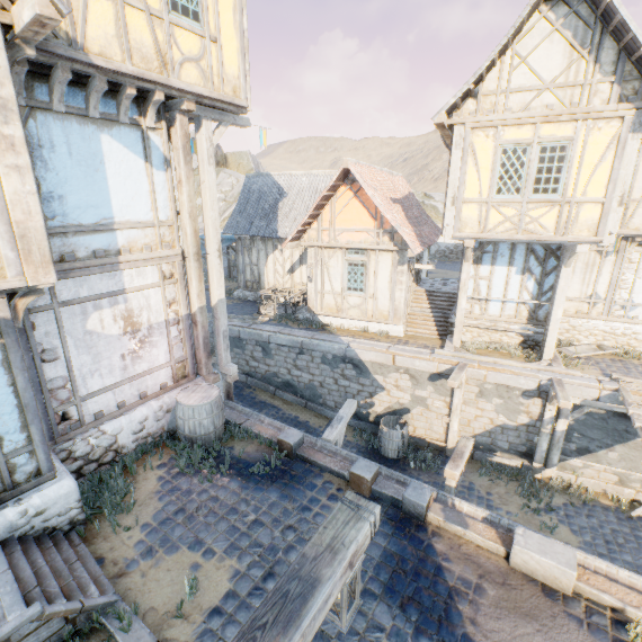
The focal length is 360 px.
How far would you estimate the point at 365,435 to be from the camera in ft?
43.4

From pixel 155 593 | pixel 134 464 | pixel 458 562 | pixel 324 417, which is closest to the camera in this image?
pixel 155 593

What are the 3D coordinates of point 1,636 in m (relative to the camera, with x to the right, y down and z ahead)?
(-3.33, 3.28, 3.68)

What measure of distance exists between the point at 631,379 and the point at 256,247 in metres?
15.5

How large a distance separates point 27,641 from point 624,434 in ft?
44.3

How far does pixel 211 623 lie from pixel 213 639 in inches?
7.4

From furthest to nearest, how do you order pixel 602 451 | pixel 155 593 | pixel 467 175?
pixel 602 451
pixel 467 175
pixel 155 593

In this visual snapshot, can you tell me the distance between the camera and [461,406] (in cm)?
1190

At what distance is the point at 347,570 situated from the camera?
224cm

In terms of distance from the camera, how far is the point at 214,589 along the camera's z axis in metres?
4.92

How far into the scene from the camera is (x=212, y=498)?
641cm

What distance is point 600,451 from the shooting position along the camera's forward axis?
10.8 metres

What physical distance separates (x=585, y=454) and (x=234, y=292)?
16.1 meters

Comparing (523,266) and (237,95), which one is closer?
(237,95)

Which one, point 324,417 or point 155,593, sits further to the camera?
point 324,417

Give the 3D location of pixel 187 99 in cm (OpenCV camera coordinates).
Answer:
(-254, -419, 671)

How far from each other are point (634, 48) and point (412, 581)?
1120cm

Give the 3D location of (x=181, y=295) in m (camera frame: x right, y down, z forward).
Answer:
(-3.08, -0.56, 7.86)

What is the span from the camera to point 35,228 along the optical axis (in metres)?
4.52

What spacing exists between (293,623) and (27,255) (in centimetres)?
510

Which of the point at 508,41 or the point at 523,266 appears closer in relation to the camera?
the point at 508,41

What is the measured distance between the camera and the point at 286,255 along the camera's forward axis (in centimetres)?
1786

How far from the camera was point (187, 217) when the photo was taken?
746 centimetres
